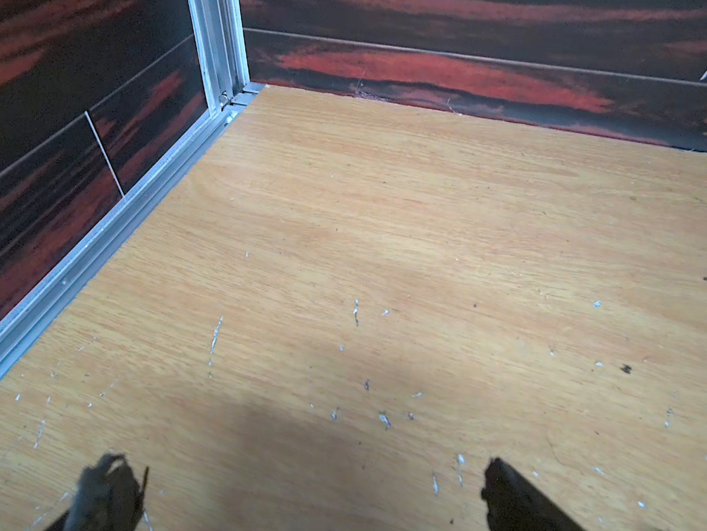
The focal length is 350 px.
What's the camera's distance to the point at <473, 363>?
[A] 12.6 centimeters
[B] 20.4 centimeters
[B] 20.4 centimeters

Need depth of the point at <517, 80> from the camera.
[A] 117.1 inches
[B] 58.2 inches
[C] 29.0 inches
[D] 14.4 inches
[D] 14.4 inches

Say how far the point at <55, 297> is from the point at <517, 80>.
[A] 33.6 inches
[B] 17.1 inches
[B] 17.1 inches

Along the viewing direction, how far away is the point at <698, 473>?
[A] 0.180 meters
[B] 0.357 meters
[A] 0.180 meters

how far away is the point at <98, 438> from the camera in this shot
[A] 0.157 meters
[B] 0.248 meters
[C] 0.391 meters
[A] 0.157 meters

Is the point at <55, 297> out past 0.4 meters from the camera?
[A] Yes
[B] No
[B] No

